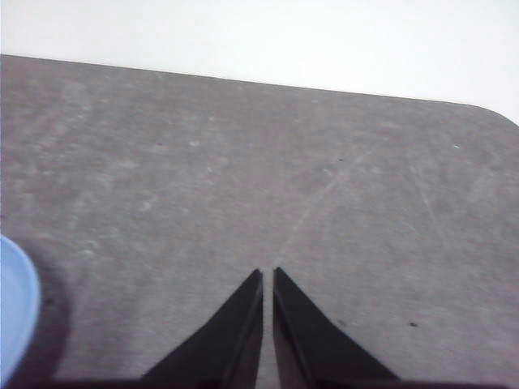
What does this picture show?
A mottled grey-brown surface with a light blue rounded object partly in view at the left edge, a dark gripper at the bottom, and a white background at the top.
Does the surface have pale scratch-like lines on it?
Yes, faint pale lines run across the surface.
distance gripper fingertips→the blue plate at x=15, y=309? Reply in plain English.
About 19.3 cm.
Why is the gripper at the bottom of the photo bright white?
It isn't white; the gripper at the bottom is black.
